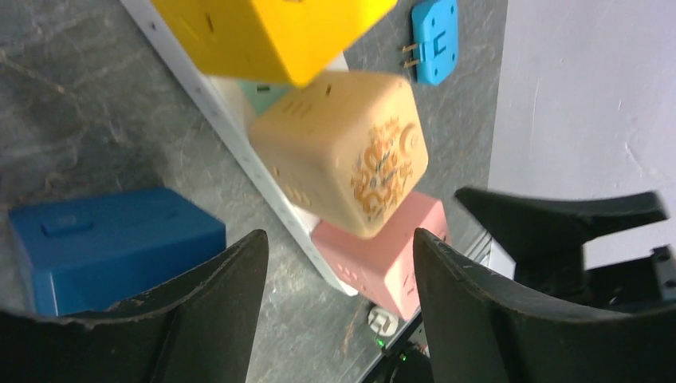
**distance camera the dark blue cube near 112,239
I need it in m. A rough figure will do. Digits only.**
0.11

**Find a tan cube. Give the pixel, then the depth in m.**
343,152, 0.13 m

